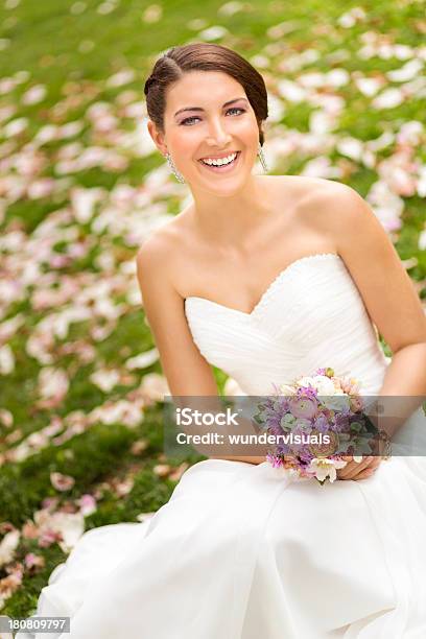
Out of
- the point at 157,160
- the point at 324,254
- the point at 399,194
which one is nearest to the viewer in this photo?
the point at 324,254

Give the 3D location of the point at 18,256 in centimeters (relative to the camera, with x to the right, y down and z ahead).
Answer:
(-135, -44, 1334)

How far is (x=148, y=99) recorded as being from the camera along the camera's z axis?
22.5ft

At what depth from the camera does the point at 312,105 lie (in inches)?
500

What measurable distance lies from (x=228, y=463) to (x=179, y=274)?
776 millimetres

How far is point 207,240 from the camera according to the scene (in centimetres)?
716

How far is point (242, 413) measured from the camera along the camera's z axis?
7.51m

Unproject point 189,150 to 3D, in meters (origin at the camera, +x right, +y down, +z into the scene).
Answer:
(-0.08, -0.57, 6.50)

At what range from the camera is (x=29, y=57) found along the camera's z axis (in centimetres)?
1786

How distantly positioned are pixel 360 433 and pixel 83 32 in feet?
40.5

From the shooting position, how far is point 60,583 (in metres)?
7.35

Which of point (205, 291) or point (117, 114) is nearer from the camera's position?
point (205, 291)

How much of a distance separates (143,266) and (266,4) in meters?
8.61

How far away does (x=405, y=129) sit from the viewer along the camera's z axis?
11.3 metres

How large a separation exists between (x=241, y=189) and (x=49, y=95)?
32.5ft

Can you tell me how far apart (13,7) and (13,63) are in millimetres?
2243

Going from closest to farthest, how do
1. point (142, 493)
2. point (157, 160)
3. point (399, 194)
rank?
point (142, 493) → point (399, 194) → point (157, 160)

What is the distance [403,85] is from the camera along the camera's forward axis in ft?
39.7

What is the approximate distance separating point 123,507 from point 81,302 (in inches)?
137

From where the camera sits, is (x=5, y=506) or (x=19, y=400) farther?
(x=19, y=400)

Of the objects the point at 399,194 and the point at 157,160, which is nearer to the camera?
the point at 399,194

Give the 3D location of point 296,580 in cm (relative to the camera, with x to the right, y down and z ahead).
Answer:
(25, 80, 587)

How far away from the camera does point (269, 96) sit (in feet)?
43.4
